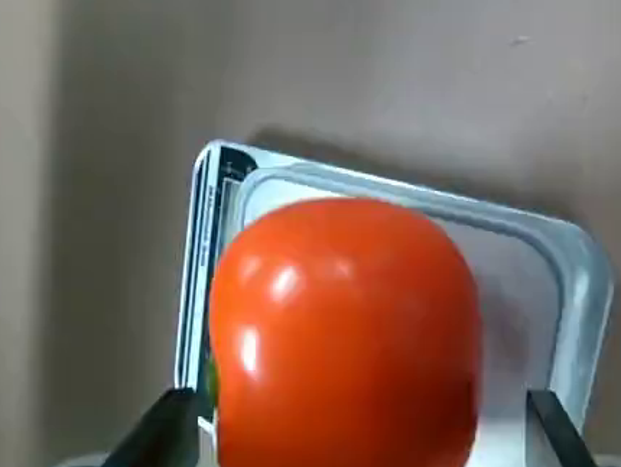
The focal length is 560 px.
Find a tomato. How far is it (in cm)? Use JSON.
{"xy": [344, 315], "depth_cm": 12.8}
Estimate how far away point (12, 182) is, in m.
0.426
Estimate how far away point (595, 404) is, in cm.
19.6
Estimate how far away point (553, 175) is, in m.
0.200
